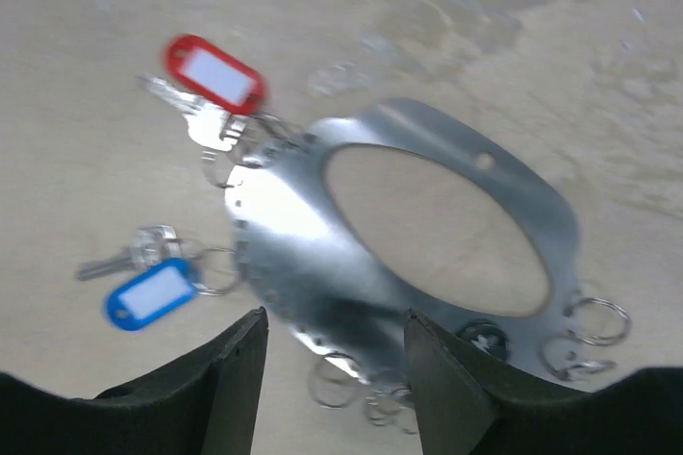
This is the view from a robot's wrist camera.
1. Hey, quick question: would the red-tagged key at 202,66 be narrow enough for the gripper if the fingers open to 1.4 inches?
yes
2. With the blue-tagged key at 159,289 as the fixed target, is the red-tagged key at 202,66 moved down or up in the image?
down
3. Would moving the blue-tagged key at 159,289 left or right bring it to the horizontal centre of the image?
right
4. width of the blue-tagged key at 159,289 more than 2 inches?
no
